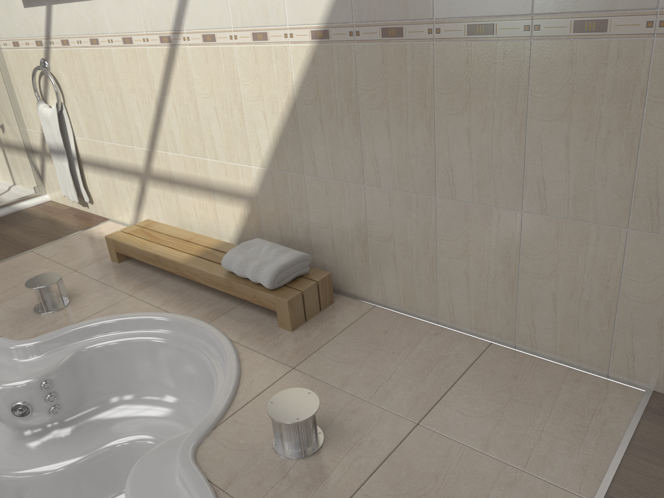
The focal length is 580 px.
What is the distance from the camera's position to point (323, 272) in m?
2.33

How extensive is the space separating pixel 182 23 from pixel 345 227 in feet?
3.70

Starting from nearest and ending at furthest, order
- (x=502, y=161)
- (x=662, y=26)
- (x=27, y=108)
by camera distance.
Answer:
(x=662, y=26)
(x=502, y=161)
(x=27, y=108)

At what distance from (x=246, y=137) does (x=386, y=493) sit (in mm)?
1570

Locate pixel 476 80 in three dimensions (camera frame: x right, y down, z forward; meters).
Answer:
(0.43, -0.50, 1.71)

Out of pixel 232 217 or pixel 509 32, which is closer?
pixel 509 32

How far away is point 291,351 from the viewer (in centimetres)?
208

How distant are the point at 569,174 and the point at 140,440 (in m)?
1.88

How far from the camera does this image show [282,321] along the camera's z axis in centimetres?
221

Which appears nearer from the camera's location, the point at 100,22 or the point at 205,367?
the point at 205,367

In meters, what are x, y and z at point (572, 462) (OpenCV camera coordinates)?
(0.63, 0.56, 1.51)

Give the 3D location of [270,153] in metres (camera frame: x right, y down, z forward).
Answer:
(-0.26, -0.40, 2.41)

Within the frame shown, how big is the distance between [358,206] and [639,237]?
0.98 m

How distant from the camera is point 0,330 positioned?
2413mm

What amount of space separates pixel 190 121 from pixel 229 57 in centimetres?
45

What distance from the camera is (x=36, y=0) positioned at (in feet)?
10.3

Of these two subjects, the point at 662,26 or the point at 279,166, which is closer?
the point at 662,26

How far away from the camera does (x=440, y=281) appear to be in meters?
2.09

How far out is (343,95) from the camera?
205 centimetres

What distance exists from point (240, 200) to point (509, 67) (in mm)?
1407

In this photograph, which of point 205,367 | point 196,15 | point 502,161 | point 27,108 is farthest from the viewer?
point 27,108

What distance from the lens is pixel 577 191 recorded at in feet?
5.41

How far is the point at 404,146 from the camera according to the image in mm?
1965
